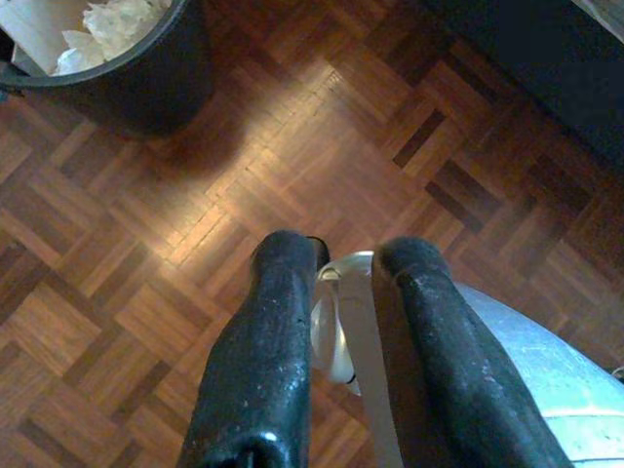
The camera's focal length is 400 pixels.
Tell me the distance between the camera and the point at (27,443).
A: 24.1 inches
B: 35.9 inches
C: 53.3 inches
A
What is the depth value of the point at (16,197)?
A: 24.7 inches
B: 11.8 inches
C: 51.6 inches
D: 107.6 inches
A
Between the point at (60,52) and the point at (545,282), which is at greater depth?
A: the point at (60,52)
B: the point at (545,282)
B
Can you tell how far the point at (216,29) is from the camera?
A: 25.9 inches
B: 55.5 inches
A
